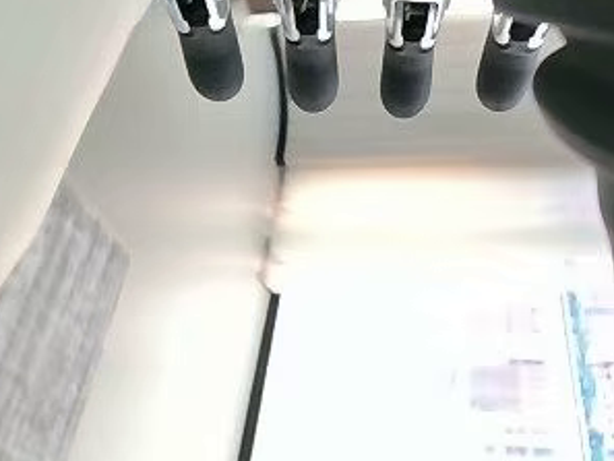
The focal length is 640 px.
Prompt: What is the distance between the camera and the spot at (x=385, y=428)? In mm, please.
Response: Approximately 2036 millimeters.

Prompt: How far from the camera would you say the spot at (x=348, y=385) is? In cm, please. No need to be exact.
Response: I'd say 213 centimeters.

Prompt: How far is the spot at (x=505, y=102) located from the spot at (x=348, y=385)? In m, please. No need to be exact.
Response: approx 2.03 meters

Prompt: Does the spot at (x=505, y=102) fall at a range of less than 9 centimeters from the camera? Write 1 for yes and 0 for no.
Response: 0

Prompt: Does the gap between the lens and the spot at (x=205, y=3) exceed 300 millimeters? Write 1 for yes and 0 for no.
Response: 0

